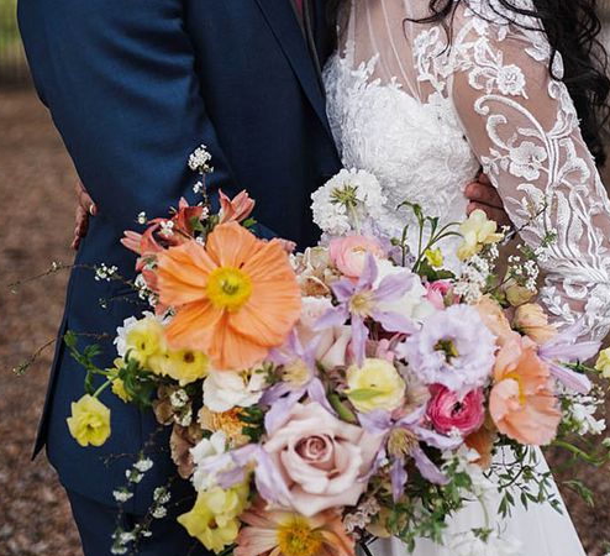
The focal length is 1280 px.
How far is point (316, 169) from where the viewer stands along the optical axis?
215 centimetres

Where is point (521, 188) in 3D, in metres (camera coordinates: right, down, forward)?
(0.36, -0.15, 2.09)

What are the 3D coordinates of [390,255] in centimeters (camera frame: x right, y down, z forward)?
(12, -3, 178)

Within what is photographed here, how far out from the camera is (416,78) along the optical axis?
2186 millimetres

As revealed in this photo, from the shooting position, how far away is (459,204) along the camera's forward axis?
2257 mm

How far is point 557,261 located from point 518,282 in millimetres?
301

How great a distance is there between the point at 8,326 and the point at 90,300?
388 centimetres

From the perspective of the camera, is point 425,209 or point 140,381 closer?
point 140,381

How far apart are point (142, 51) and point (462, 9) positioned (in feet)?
1.95

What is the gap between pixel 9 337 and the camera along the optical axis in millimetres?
5682

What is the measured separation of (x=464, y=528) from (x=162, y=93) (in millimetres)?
874

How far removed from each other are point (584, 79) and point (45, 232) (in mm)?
5361

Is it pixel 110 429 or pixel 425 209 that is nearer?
pixel 110 429

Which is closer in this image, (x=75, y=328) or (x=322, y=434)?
(x=322, y=434)

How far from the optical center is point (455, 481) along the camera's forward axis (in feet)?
5.31

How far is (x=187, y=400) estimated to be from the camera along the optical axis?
165 centimetres

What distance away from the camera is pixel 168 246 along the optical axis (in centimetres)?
173

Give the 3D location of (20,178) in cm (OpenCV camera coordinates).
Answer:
(-187, -65, 837)

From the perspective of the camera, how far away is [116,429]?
6.58 ft

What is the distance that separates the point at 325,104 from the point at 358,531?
2.61 ft

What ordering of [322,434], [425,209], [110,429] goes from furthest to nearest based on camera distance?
[425,209] → [110,429] → [322,434]

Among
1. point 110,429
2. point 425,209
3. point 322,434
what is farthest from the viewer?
point 425,209

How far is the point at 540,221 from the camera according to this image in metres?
2.11
